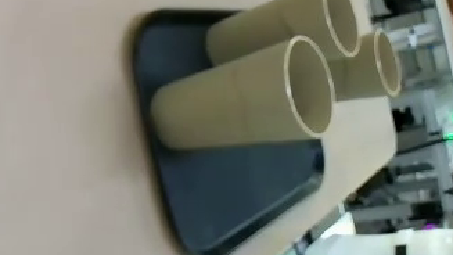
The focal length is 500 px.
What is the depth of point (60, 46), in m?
0.391
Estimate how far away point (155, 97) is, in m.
0.470
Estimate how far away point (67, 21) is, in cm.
40.1
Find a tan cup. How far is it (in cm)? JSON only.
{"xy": [273, 93], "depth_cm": 38.7}
